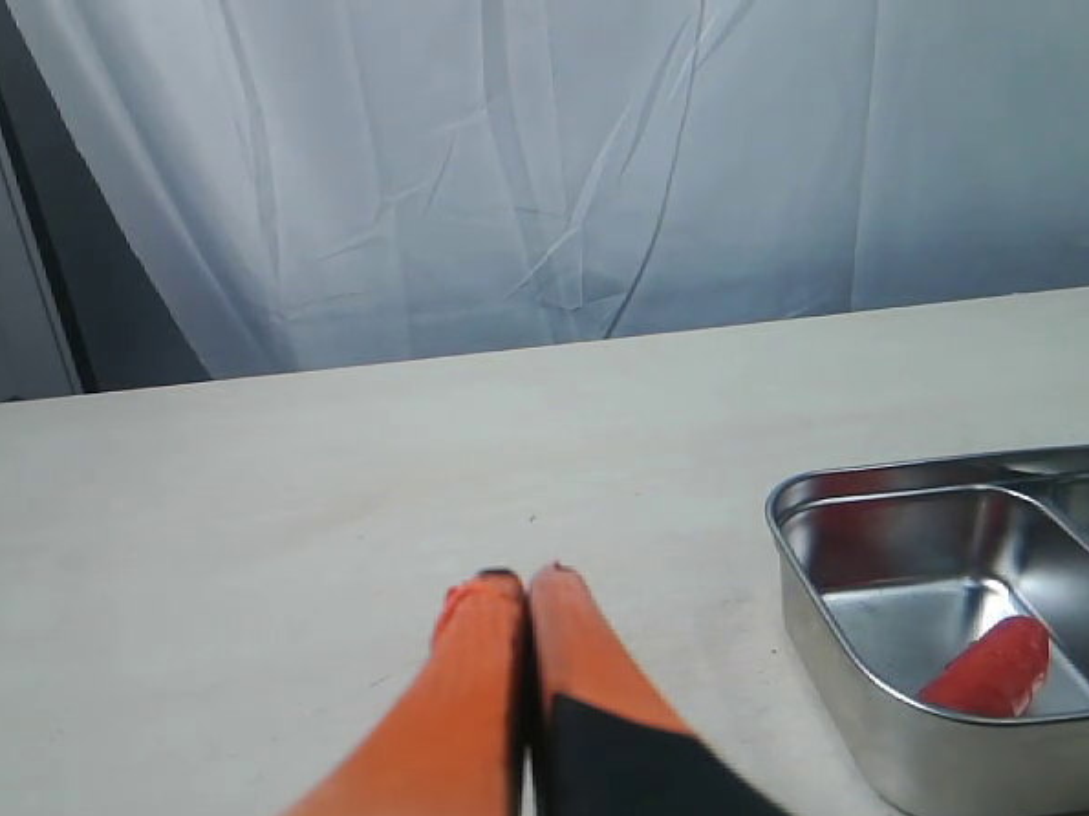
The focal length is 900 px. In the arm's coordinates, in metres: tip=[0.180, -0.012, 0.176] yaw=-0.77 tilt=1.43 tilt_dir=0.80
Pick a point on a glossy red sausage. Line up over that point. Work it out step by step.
Glossy red sausage: at (992, 668)
Where the gripper would land: below the image
Error right in the image ~ 0.179 m
Error up in the image ~ 0.165 m
Image right, in the arm's axes = (cos(yaw), sin(yaw)) = (cos(-0.77), sin(-0.77)) = (0.718, -0.696)
Image up, in the arm's axes = (-sin(yaw), cos(yaw)) = (0.696, 0.718)
Move = error right * image right + error up * image up = 0.179 * (0.718, -0.696) + 0.165 * (0.696, 0.718) = (0.243, -0.006) m
New position = tip + move = (0.180, -0.012) + (0.243, -0.006) = (0.423, -0.018) m
Distance to move = sqrt(0.243**2 + (-0.006)**2) = 0.243 m
Lined up before the move (within 0.02 m)? 0.243 >= 0.02, so no
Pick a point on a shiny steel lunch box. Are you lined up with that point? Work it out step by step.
Shiny steel lunch box: at (824, 613)
Where the gripper would land: below the image
Error right in the image ~ 0.112 m
Error up in the image ~ 0.169 m
Image right, in the arm's axes = (cos(yaw), sin(yaw)) = (cos(-0.77), sin(-0.77)) = (0.718, -0.696)
Image up, in the arm's axes = (-sin(yaw), cos(yaw)) = (0.696, 0.718)
Move = error right * image right + error up * image up = 0.112 * (0.718, -0.696) + 0.169 * (0.696, 0.718) = (0.198, 0.043) m
New position = tip + move = (0.180, -0.012) + (0.198, 0.043) = (0.378, 0.031) m
Distance to move = sqrt(0.198**2 + 0.043**2) = 0.203 m
Lined up (within 0.02 m)? 0.203 >= 0.02, so no
